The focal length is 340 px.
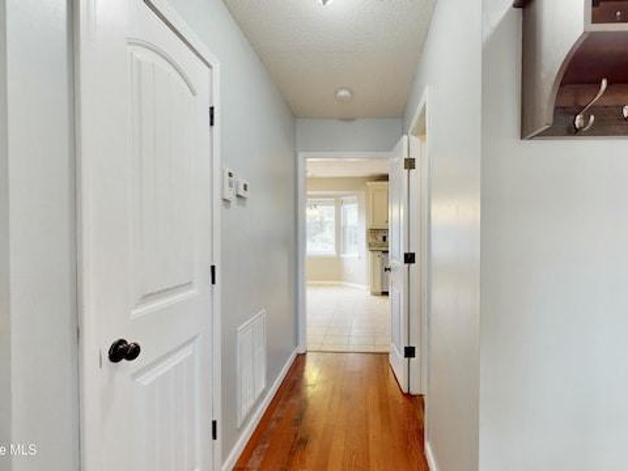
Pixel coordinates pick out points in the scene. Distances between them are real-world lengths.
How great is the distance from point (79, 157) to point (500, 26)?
1.24 meters

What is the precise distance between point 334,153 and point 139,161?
256 centimetres

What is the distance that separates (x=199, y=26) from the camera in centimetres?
159

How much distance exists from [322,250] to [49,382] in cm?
747

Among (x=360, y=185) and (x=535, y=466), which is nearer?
(x=535, y=466)

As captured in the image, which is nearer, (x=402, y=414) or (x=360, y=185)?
(x=402, y=414)

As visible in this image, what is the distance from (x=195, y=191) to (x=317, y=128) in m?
2.33

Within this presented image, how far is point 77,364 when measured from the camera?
97 cm

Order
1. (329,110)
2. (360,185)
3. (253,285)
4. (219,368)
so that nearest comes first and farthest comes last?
(219,368) < (253,285) < (329,110) < (360,185)

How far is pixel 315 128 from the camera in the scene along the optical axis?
360cm

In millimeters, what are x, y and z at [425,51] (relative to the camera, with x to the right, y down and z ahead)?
(697, -1131, 2043)

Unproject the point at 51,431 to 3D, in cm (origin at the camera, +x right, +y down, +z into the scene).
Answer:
(-61, 46, 90)

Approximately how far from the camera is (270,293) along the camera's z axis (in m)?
2.66

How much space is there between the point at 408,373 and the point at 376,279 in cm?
425

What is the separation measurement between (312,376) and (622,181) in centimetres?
270

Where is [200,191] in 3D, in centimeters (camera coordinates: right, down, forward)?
(-48, -19, 158)

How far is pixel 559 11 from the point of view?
75 centimetres

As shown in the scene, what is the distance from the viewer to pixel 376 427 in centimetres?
219

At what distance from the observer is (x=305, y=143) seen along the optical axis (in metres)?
3.62

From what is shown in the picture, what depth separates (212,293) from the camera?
1691mm

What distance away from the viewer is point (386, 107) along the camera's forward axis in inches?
126

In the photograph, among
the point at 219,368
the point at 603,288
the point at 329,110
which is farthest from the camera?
the point at 329,110

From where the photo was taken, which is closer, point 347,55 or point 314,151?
point 347,55
